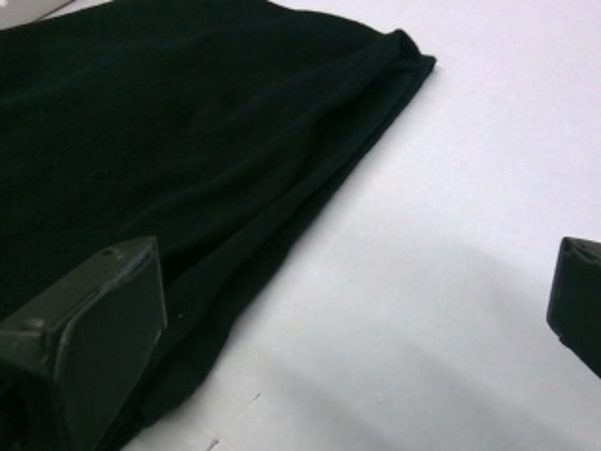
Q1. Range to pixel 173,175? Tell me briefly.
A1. The distance between the lens and pixel 173,175 is 184 mm.

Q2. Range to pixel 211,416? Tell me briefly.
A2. The distance between the lens and pixel 211,416 is 128 mm.

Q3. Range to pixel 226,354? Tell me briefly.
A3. The distance between the lens and pixel 226,354 is 136 mm.

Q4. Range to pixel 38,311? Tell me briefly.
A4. The distance between the lens and pixel 38,311 is 63 mm.

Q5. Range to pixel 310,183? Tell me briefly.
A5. The distance between the lens and pixel 310,183 is 170 mm.

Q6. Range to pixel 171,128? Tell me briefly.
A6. The distance between the lens and pixel 171,128 is 197 mm.

